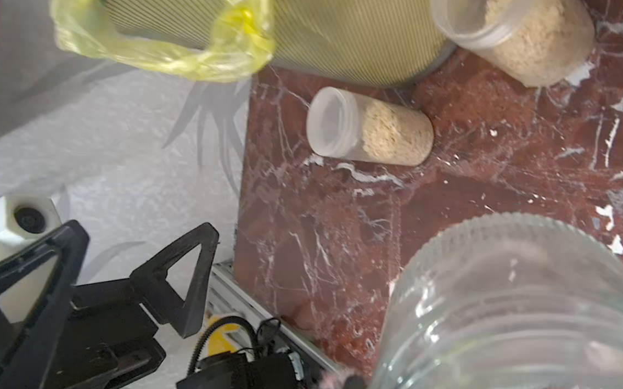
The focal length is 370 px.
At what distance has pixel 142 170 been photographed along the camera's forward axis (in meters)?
0.706

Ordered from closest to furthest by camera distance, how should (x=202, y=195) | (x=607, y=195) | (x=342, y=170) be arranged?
(x=607, y=195) → (x=342, y=170) → (x=202, y=195)

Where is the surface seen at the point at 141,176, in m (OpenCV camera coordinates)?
(-0.285, -0.030, 0.707)

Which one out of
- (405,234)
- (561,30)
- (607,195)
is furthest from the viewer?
(405,234)

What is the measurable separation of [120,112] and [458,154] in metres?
0.565

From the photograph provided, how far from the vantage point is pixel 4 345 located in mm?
213

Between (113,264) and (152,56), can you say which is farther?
(113,264)

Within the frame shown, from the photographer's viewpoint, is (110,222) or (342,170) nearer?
(342,170)

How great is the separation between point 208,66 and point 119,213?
0.498 meters

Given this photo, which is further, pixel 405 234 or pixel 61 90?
pixel 61 90

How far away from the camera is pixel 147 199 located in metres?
0.721

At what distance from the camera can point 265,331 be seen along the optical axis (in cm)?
60.4

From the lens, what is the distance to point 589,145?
0.244 m

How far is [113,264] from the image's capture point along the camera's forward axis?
2.334 ft

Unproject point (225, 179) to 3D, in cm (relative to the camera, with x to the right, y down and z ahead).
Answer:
(-16.4, -3.0, 78.9)

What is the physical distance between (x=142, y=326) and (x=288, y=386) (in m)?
0.276

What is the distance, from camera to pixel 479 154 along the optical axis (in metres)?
0.320

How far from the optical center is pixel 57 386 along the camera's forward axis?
22.6cm

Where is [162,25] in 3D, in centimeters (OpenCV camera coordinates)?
(-8.9, -9.7, 24.5)

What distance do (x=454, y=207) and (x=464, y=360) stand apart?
0.968ft

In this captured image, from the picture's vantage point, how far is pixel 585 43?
0.230 metres

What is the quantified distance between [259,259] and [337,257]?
20.8cm

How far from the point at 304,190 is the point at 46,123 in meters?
0.394
